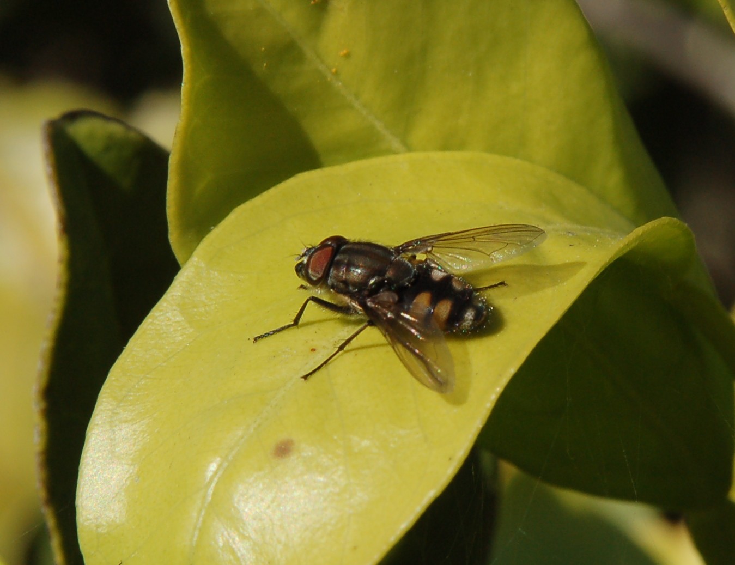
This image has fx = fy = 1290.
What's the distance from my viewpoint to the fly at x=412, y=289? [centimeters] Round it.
That's 6 cm.
